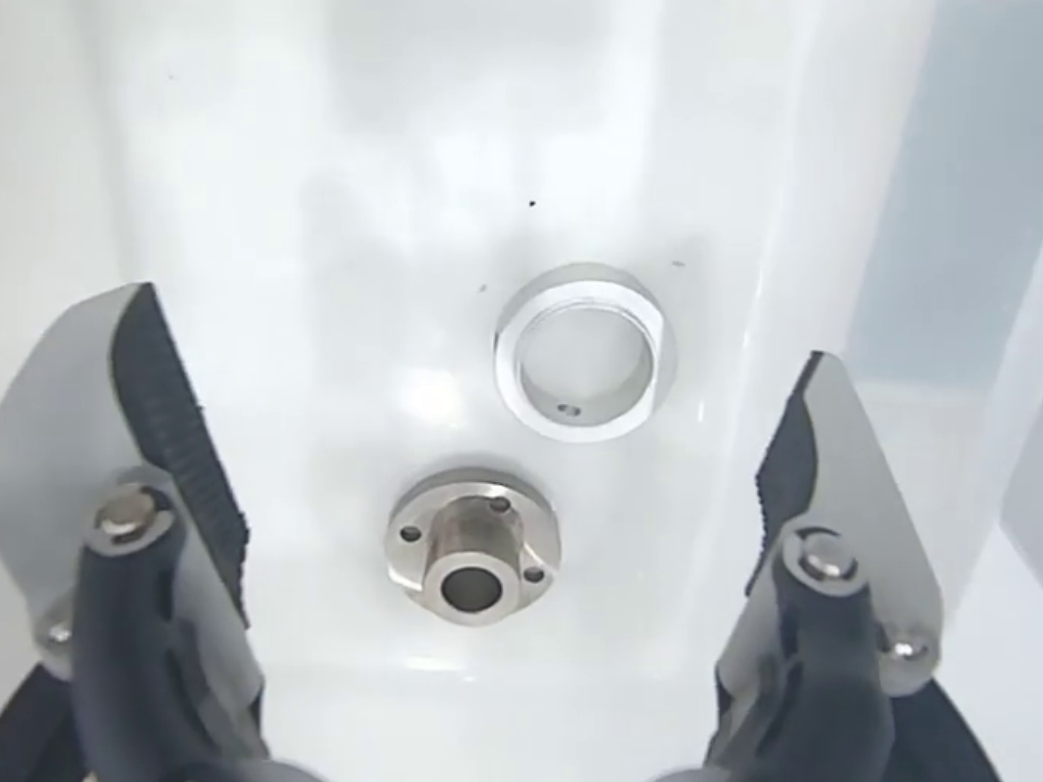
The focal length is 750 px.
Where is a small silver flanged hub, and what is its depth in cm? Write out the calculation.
Location: (475, 543)
Edges: (417, 601), (530, 488)
Size in pixels = sqrt((530 - 417)^2 + (601 - 488)^2) = 160 px
Actual size: about 4.7 cm
Depth = focal length * actual size / size in pixels = 750 * 4.7 / 160 = 22.0 cm
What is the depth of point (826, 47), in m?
0.181
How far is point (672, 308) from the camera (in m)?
0.209
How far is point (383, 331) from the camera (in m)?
0.214
